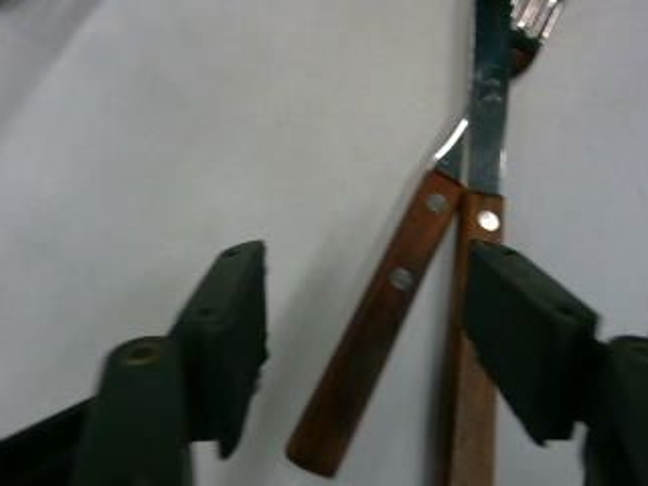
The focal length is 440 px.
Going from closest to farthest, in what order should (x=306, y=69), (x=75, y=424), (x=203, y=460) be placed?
(x=75, y=424), (x=203, y=460), (x=306, y=69)

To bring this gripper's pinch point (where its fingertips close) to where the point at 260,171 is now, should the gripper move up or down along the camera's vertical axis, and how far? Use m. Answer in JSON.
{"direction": "up", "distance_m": 0.031}

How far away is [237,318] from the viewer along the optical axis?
7.3cm

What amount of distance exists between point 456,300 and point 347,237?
1.60 inches

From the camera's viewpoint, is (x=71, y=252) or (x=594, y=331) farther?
(x=71, y=252)

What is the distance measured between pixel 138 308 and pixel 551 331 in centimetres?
11.6

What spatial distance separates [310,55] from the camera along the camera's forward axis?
0.503 feet

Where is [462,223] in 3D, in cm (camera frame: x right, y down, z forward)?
(4.5, -0.6, 14.1)

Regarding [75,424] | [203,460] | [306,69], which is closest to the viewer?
[75,424]

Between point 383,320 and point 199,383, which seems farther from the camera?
point 383,320

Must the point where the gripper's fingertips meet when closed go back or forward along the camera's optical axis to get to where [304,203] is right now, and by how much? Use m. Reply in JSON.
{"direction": "forward", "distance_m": 0.032}

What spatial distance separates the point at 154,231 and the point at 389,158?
8.1cm

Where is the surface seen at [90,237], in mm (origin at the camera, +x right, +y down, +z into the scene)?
(-74, -2, 139)

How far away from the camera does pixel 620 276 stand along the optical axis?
14.7cm

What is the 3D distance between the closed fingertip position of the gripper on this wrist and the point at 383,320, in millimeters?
26

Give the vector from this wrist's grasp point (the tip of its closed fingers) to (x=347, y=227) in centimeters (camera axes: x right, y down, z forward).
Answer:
(-0.3, -1.3, 3.2)

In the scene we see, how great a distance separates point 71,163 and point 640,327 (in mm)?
196

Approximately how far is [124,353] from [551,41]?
0.174m

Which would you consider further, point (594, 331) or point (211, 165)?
point (211, 165)

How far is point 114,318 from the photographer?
0.136m

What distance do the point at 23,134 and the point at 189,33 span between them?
0.064m

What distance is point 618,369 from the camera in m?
0.061

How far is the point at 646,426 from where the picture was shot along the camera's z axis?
0.052 meters

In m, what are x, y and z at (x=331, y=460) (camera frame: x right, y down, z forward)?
(0.002, 0.062, 0.125)

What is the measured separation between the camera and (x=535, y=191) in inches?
5.92

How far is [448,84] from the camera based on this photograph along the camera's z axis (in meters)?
0.155

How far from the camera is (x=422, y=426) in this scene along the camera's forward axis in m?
0.137
